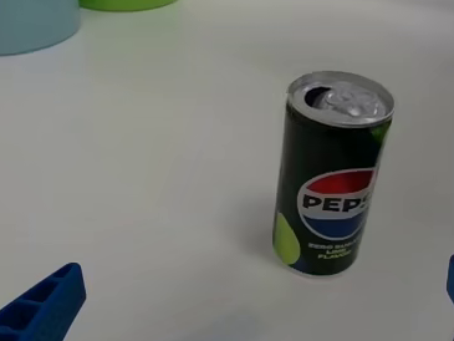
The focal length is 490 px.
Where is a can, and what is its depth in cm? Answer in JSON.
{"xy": [333, 142], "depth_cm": 22.3}
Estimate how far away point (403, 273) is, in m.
0.280
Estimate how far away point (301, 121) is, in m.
0.227
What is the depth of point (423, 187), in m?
0.347
